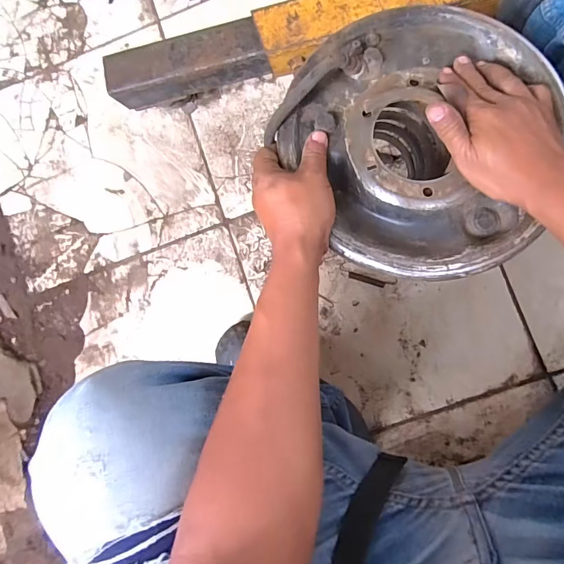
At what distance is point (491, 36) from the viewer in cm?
35.2

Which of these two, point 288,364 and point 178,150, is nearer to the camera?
point 288,364

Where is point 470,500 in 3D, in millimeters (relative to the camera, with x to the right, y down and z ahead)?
(154, 172, 349)

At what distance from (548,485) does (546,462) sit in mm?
16

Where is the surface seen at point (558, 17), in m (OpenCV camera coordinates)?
(0.302, -0.288, 0.386)

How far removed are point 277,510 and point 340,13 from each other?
54.5 cm

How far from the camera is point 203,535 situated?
259mm

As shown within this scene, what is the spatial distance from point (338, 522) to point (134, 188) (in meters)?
0.619

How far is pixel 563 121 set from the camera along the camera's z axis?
0.334 meters

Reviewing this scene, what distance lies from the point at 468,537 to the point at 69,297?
71.8 cm

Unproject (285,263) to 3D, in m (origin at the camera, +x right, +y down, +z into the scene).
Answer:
(0.004, -0.018, 0.324)

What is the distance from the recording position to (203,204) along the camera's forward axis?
0.717 meters

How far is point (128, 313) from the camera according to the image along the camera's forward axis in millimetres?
755

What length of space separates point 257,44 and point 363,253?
1.167 feet

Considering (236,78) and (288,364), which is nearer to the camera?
(288,364)

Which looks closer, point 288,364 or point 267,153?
point 288,364

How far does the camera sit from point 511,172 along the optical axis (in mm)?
299

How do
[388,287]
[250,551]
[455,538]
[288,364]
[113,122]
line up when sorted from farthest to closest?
1. [113,122]
2. [388,287]
3. [455,538]
4. [288,364]
5. [250,551]

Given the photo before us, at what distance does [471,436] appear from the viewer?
657 mm

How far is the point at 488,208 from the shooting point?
0.365m

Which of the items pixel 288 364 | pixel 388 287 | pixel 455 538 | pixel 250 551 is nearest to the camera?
pixel 250 551

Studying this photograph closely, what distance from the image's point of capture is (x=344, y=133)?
379 millimetres

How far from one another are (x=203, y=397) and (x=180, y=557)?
9.9 centimetres
